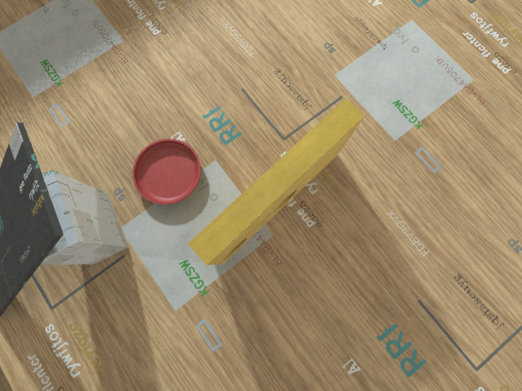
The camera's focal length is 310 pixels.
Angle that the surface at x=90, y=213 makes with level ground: 90 deg
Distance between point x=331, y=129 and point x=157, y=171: 207 millimeters
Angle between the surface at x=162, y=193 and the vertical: 89 deg
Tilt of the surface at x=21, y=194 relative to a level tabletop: 41 deg
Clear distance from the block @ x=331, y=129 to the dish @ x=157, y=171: 59 millimeters
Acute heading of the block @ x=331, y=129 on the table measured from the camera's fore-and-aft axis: 48 deg
